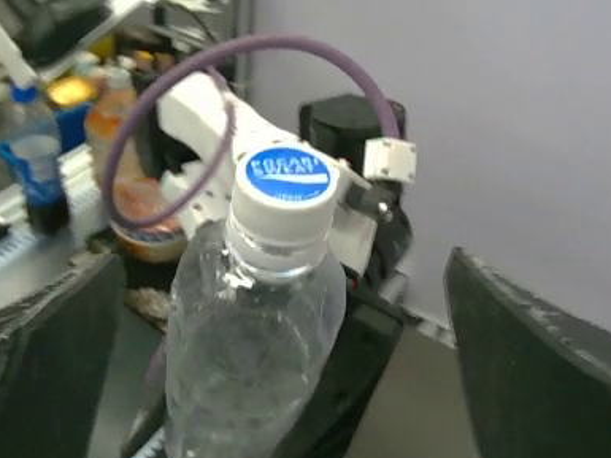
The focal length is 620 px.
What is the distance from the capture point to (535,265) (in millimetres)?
776

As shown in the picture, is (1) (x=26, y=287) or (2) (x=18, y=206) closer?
(1) (x=26, y=287)

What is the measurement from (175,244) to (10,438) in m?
0.72

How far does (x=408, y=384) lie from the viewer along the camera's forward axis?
0.77 m

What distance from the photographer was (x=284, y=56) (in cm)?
80.5

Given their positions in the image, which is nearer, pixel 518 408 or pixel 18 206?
pixel 518 408

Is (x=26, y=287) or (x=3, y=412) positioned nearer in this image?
(x=3, y=412)

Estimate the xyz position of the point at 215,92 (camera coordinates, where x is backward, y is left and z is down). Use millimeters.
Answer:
(-533, 78, -119)

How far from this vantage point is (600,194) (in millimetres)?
680

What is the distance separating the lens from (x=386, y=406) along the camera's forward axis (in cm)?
74.7

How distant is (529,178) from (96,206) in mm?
621

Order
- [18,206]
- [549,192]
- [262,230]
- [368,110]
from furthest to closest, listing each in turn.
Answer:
[18,206]
[549,192]
[368,110]
[262,230]

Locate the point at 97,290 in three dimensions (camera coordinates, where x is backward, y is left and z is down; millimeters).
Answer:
(-125, 42, 12)

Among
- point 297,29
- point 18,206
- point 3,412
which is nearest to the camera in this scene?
point 3,412

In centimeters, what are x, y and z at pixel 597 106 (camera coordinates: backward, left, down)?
(-62.9, -30.0, -12.6)

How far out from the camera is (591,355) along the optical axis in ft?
0.29

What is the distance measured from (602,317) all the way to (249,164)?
2.337 feet

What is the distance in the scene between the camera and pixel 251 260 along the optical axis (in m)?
0.18

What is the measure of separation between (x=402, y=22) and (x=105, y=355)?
0.64 metres

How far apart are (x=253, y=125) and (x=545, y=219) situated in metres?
0.41

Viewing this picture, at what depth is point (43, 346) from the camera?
9.9 centimetres

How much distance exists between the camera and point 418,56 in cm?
70.4

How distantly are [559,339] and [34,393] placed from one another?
0.262 ft
